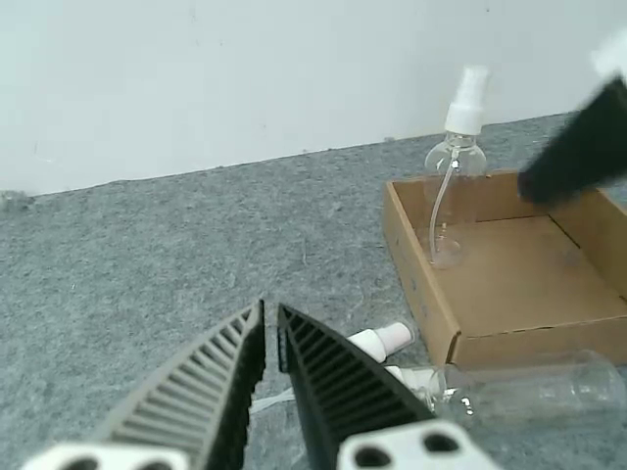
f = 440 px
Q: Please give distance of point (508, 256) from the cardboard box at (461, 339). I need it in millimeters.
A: approx. 158 mm
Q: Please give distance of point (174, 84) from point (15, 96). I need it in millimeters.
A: approx. 167 mm
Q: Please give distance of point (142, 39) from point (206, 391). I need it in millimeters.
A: approx. 488 mm
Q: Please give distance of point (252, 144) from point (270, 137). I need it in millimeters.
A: approx. 25 mm
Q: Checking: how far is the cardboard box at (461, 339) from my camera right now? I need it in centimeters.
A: approx. 26.3 cm
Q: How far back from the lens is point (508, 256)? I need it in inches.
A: approx. 15.4 in
